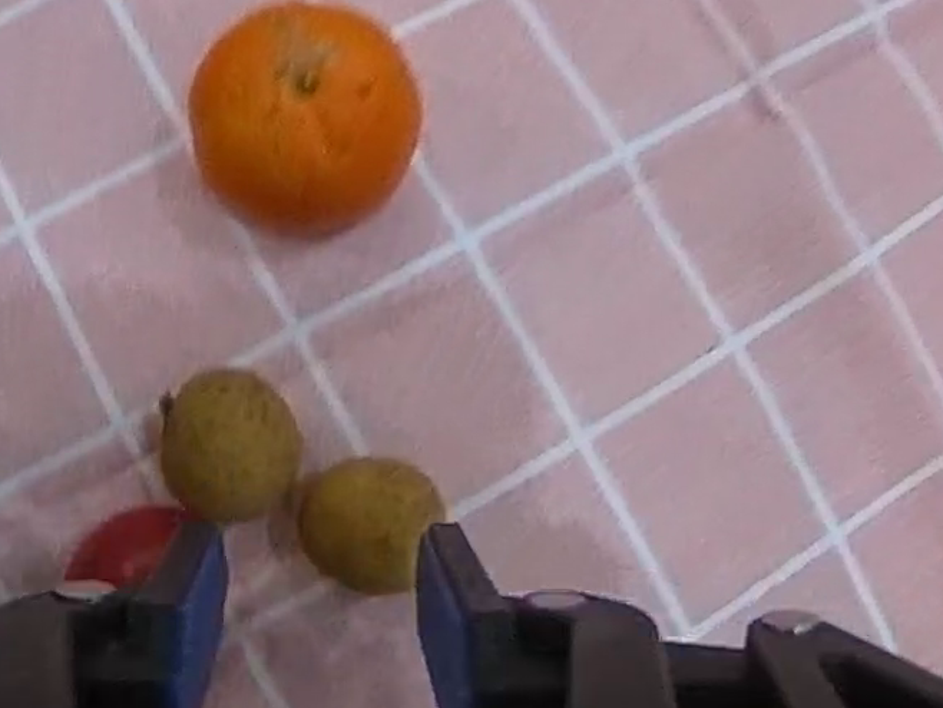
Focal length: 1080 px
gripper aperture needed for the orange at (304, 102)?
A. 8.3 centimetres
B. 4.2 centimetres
B
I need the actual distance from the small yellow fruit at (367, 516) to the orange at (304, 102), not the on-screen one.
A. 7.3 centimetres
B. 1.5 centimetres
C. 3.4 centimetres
A
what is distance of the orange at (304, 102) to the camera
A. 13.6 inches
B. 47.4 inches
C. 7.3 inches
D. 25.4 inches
C
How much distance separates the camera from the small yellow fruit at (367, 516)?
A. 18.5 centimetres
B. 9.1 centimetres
A
